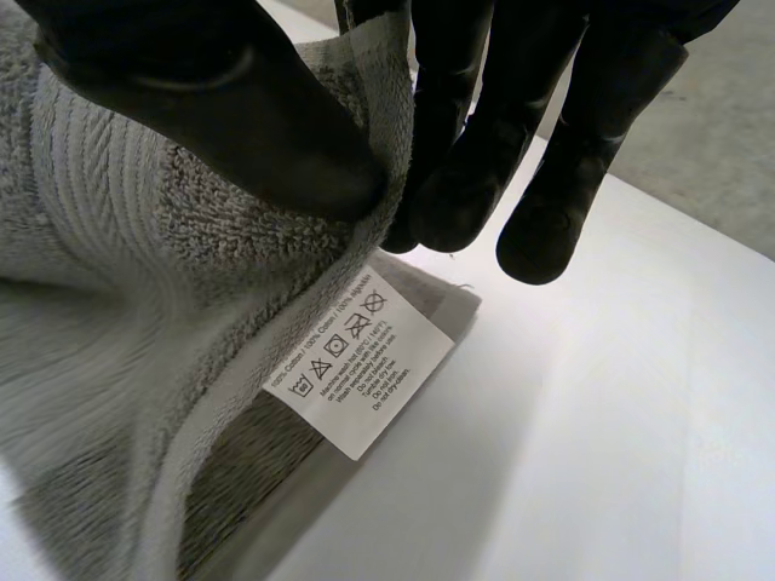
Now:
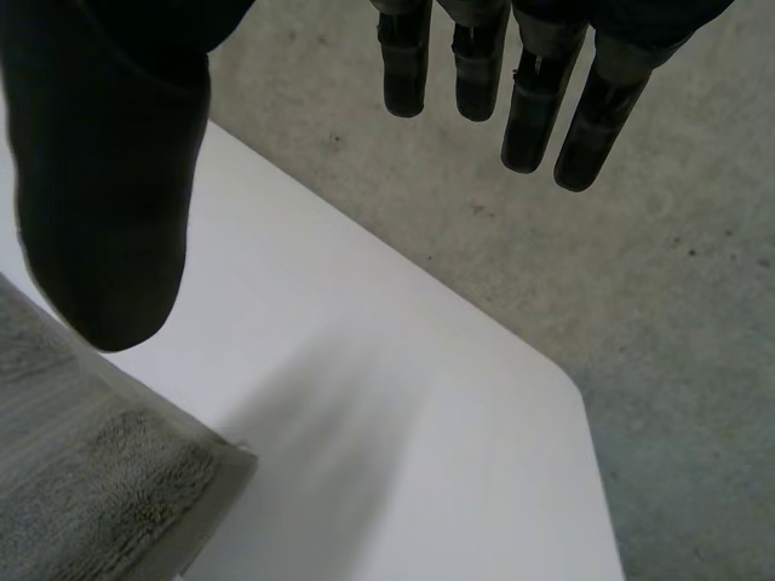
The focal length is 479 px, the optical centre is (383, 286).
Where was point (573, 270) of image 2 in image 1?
out of view
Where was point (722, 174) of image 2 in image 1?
out of view
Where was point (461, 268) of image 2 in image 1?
[648, 162]
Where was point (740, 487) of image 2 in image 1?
out of view
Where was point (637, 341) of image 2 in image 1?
out of view
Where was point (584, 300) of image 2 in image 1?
out of view
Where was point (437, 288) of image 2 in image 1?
[621, 186]
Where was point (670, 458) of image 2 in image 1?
out of view
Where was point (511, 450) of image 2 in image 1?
[716, 327]
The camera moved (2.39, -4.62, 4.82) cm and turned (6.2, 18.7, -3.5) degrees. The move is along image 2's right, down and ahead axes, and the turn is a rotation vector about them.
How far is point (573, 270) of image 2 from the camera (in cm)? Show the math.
In image 1: out of view, so can't triangulate
Estimated depth ~ 59.3 cm
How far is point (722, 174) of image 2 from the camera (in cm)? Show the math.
In image 1: out of view, so can't triangulate
Estimated depth ~ 51.8 cm
